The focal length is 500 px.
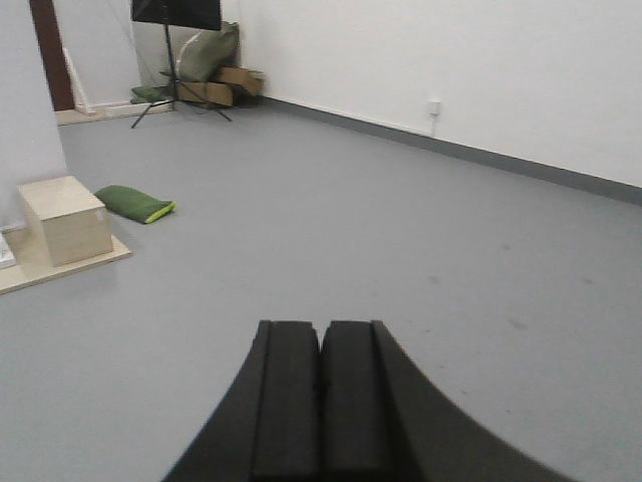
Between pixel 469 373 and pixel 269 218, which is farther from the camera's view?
pixel 269 218

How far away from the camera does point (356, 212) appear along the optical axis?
8.227ft

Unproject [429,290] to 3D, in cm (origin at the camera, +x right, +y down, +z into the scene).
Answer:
(38.2, 23.8, 174.3)

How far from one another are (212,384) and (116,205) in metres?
1.533

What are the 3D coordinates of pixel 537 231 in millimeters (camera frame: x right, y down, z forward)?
(914, 38, 2119)

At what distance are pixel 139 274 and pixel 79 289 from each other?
225mm

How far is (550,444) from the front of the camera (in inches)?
44.73

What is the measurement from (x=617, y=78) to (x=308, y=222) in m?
1.662

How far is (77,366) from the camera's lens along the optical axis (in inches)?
60.58

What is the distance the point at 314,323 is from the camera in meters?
1.625

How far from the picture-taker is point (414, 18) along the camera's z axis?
11.325ft

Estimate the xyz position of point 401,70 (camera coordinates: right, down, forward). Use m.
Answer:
(0.599, -1.120, 3.696)

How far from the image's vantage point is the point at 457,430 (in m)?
0.092

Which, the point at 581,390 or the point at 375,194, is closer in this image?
the point at 581,390

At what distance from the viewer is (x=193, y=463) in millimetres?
86

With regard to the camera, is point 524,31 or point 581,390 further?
point 524,31

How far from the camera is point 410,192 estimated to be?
2687 millimetres

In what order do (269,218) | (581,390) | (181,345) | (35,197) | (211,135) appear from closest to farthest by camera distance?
1. (581,390)
2. (181,345)
3. (35,197)
4. (269,218)
5. (211,135)

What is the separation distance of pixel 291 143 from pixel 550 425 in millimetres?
2998

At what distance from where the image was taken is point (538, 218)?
87.99 inches

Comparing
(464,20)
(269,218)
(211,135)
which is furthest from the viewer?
(211,135)

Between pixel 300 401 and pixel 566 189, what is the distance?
2.723 m

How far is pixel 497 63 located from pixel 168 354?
8.119 feet
